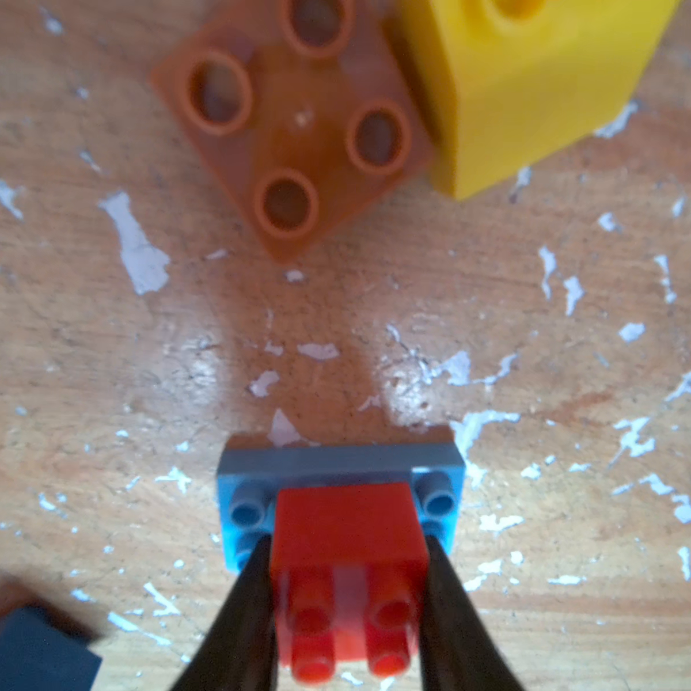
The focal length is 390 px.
Query: width check, the red lego brick at (350, 557) vs 6.5 cm: is it wider
Result: No
Query: How far off is the red lego brick at (350, 557) from whoever took this picture?
Result: 7.8 cm
